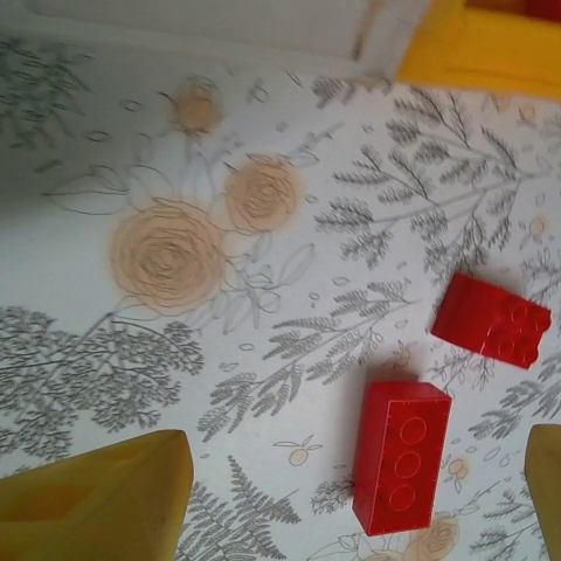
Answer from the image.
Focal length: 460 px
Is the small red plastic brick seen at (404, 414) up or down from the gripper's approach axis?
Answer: Down.
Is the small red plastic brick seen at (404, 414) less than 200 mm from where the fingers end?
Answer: Yes.
